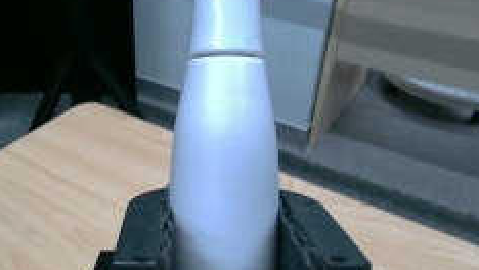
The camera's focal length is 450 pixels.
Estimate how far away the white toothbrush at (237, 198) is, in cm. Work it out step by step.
Real size ≈ 2.3 cm
Edge pixels: (170, 198), (279, 198)
Size in the image = 279 − 170 = 109 px
Depth = focal length × real size / size in the image = 450 × 2.3 / 109 = 9.5 cm
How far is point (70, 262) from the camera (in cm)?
37.6
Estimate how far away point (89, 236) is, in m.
0.40
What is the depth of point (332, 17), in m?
1.22
